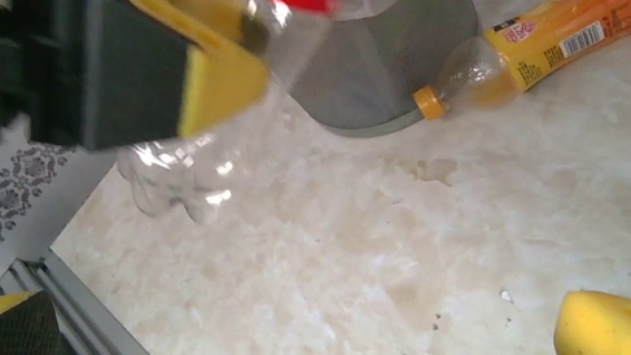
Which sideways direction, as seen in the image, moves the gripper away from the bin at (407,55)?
left
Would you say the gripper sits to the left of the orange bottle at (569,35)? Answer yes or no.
yes
